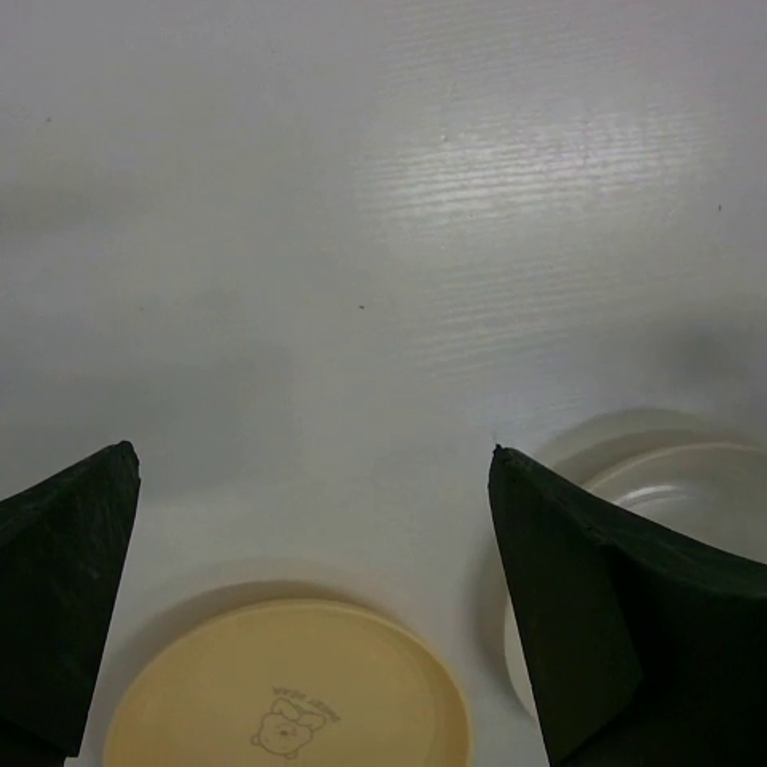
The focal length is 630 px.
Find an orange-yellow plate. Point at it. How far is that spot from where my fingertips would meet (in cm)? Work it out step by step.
Where the fingertips would meet: pixel (316, 462), depth ~ 14.9 cm
Orange-yellow plate: pixel (298, 683), depth ~ 34.6 cm
Forward = object depth - fingertip depth = 34.6 - 14.9 = 19.7 cm
Right of the fingertips ~ -1.9 cm
Down from the fingertips ~ 14.8 cm
Total distance = sqrt(forward**2 + right**2 + down**2) = sqrt(19.7**2 + (-1.9)**2 + 14.8**2) = 24.7 cm
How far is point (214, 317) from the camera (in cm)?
29.3
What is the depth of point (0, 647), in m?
0.09
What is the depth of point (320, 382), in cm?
30.7
